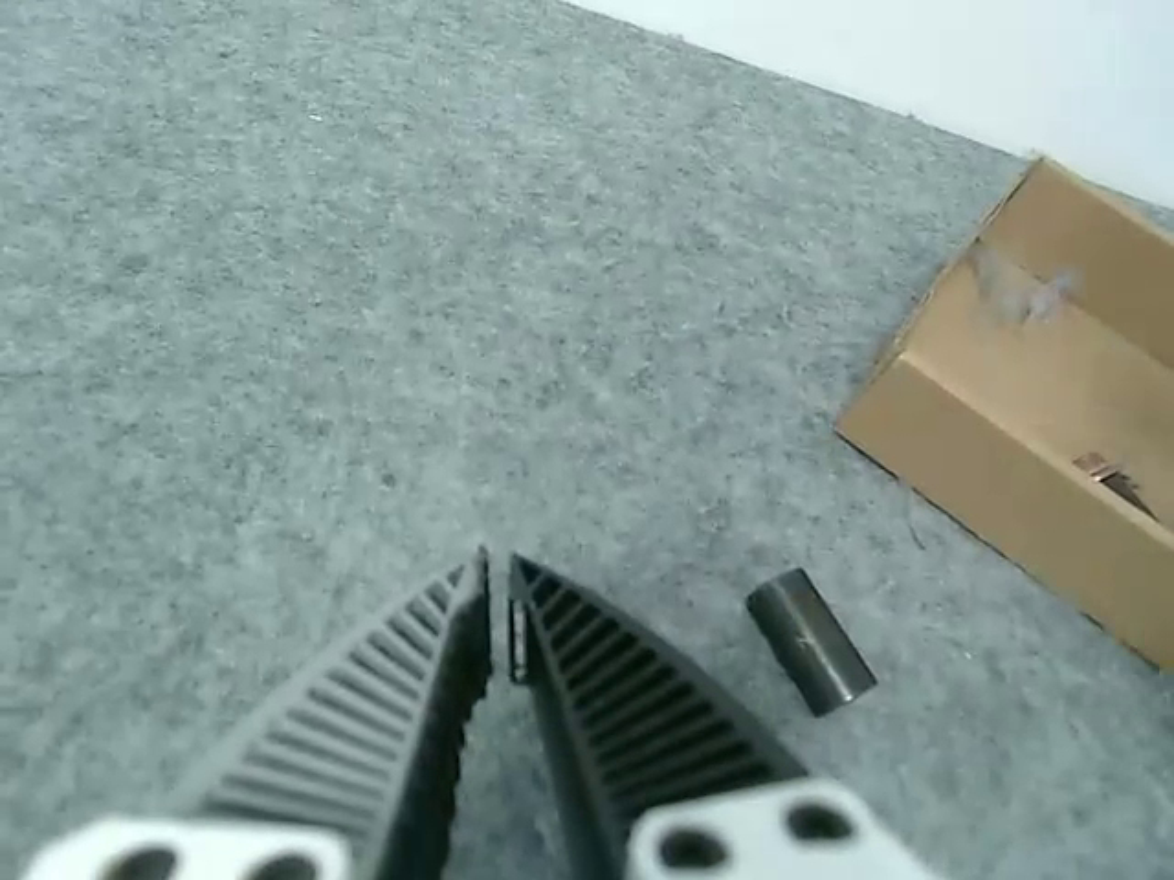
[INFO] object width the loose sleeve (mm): 16
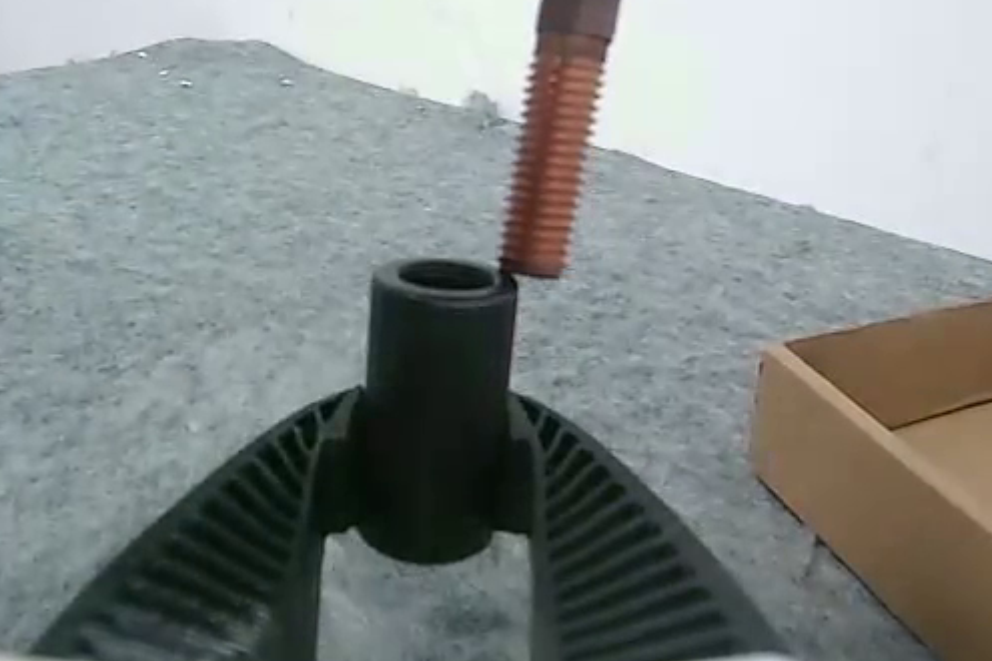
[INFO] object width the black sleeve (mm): 19
